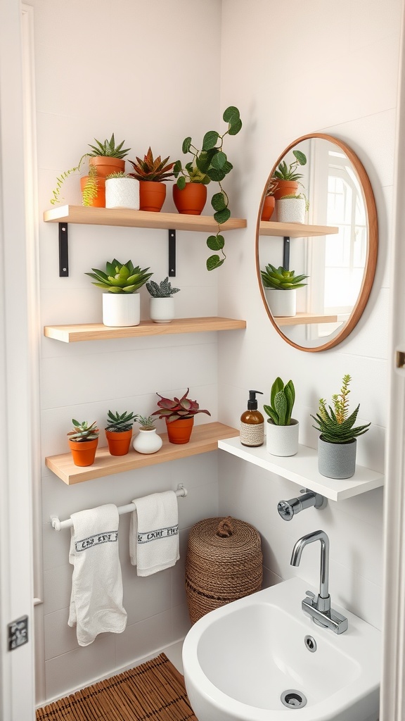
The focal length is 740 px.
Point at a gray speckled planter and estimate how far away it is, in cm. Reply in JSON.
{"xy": [337, 458], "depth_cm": 195.1}
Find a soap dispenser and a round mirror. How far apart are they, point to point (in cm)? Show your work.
Soap dispenser: at (252, 423), depth: about 226.6 cm
Round mirror: at (316, 241), depth: about 211.7 cm
Difference across the image: about 55.8 cm
Depth difference = 226.6 - 211.7 = 14.9 cm
Straight-line distance = sqrt(difference across the image^2 + depth difference^2) = sqrt(55.8^2 + 14.9^2) = 57.8 cm
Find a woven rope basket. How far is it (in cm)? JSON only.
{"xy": [221, 564], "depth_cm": 233.7}
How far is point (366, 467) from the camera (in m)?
2.037
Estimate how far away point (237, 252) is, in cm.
249.5
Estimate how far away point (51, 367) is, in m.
2.241
